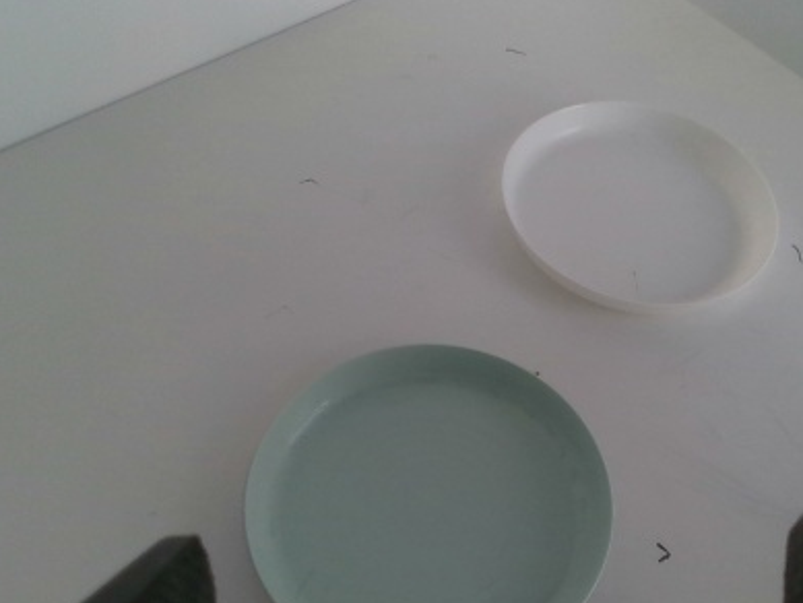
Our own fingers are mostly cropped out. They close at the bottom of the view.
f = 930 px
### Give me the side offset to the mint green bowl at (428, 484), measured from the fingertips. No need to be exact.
3cm to the left

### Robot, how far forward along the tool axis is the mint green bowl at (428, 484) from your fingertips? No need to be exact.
37cm

